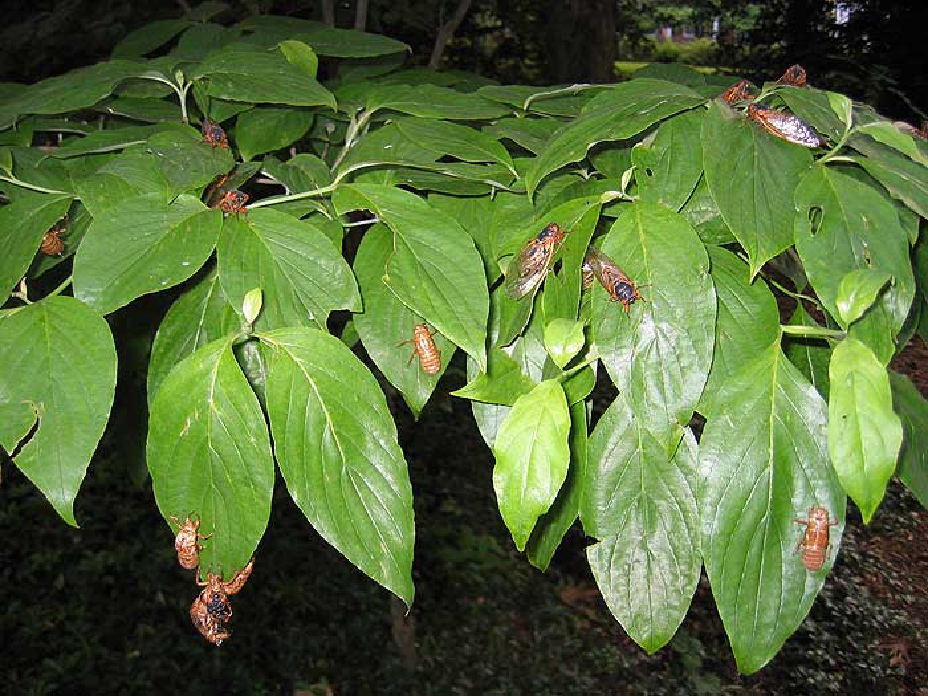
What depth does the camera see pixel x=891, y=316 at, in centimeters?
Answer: Approximately 50.8 cm.
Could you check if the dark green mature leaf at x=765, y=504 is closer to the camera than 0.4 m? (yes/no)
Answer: No.
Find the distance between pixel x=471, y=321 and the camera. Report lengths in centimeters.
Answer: Approximately 53.7 cm.
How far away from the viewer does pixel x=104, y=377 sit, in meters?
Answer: Approximately 0.528 m.
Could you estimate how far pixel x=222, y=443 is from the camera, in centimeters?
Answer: Approximately 52.5 cm.
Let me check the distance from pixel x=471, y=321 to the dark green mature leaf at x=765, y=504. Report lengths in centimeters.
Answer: Approximately 13.5 cm.
